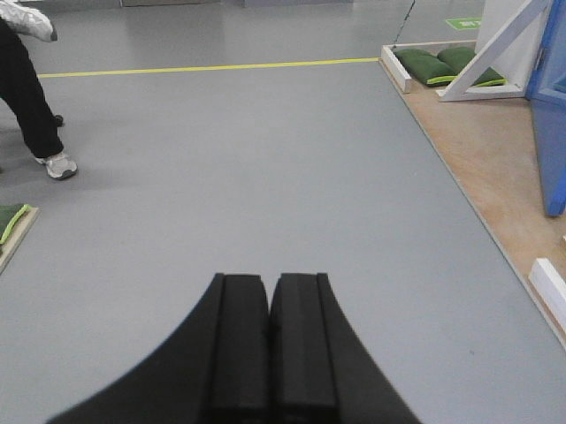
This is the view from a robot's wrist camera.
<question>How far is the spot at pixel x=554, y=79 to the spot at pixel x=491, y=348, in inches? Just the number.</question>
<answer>51</answer>
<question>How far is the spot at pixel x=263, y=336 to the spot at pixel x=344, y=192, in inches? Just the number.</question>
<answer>61</answer>
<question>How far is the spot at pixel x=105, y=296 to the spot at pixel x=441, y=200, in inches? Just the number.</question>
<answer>46</answer>
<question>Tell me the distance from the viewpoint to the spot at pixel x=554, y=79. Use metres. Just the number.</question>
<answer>1.83</answer>
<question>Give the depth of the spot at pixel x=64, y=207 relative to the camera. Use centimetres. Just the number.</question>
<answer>166</answer>
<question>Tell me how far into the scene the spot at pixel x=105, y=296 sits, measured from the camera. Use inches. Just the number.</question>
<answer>51</answer>
